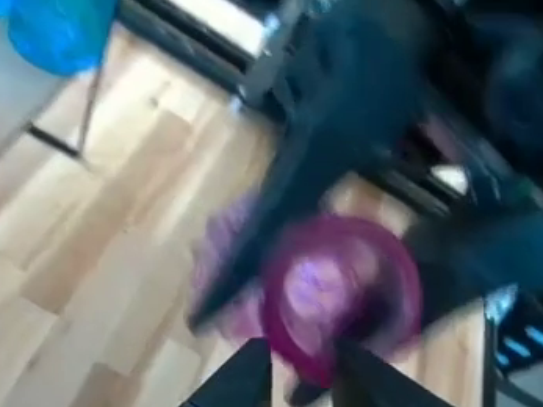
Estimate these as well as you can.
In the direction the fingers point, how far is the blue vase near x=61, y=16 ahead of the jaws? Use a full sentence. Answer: The blue vase near x=61, y=16 lies ahead of the gripper tips, along the gripper axis, by 268 millimeters.
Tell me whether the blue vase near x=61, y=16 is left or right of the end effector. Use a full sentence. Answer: Measured against the claw, the blue vase near x=61, y=16 lies left.
